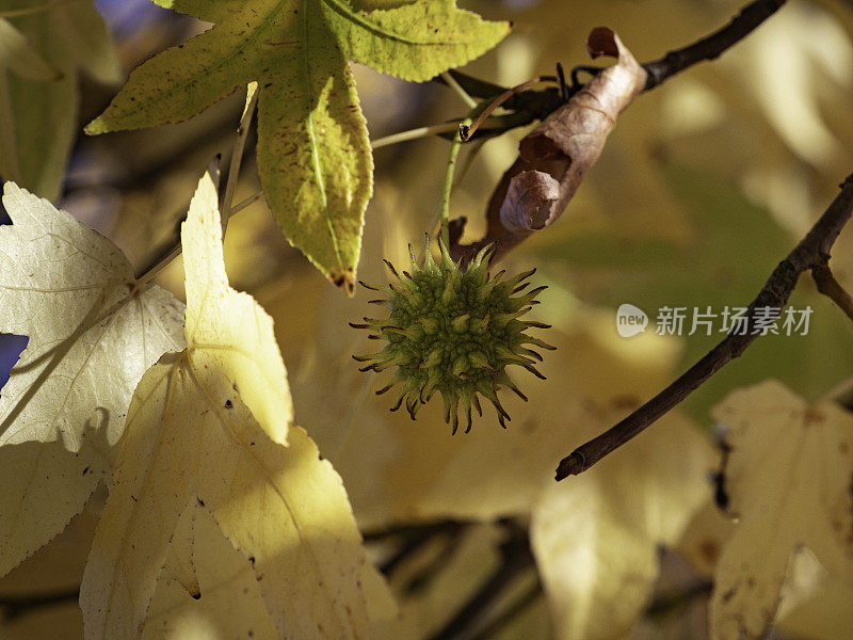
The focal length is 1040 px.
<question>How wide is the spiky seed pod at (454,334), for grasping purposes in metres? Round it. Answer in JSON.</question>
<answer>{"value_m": 0.03}</answer>
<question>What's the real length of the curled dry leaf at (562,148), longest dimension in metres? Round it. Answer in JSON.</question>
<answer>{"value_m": 0.04}</answer>
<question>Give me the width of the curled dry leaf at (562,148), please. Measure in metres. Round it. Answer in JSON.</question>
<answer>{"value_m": 0.01}</answer>
